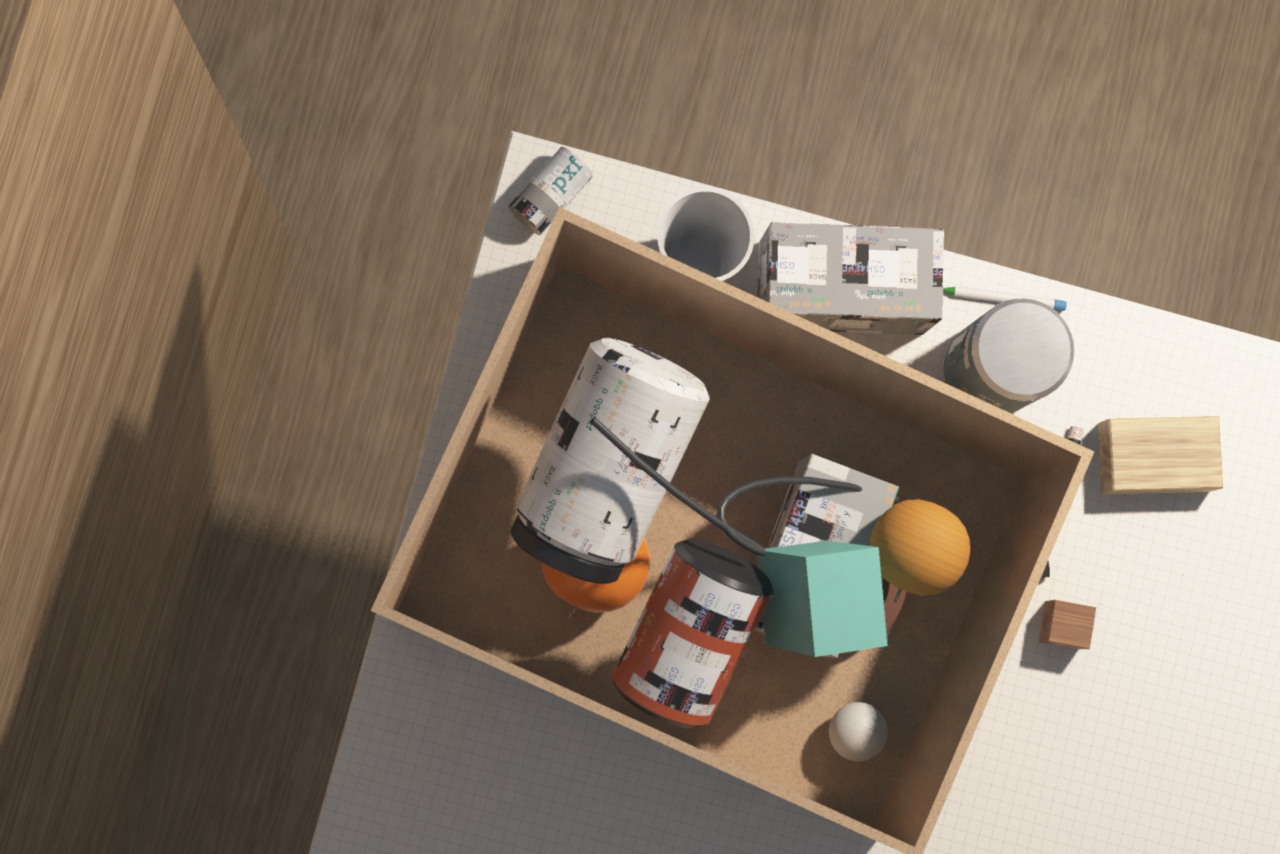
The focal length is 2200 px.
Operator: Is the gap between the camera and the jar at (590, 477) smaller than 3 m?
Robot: Yes
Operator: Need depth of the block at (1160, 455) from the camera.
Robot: Approx. 1.64 m
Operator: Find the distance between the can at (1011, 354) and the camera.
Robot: Approx. 1.56 m
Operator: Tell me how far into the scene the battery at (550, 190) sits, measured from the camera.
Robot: Approx. 1.63 m
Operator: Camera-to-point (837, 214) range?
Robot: Approx. 2.55 m
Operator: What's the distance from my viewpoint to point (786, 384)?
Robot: Approx. 1.66 m
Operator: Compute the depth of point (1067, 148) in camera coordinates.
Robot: Approx. 2.57 m
